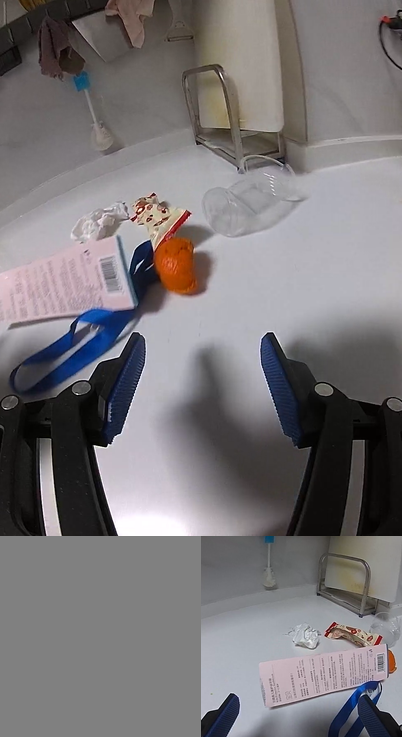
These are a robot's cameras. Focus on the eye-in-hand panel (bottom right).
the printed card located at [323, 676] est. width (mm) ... 54
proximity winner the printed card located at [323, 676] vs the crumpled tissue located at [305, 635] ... printed card
